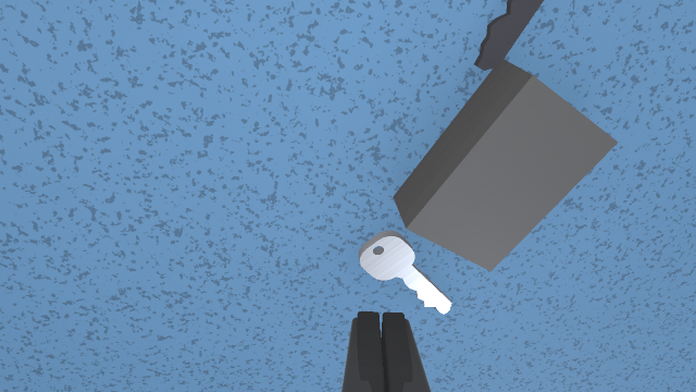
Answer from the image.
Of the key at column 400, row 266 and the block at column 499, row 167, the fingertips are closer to the key.
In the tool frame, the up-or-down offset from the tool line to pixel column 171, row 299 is 0.4 cm up.
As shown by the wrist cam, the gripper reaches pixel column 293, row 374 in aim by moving down.
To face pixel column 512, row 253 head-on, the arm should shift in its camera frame up.
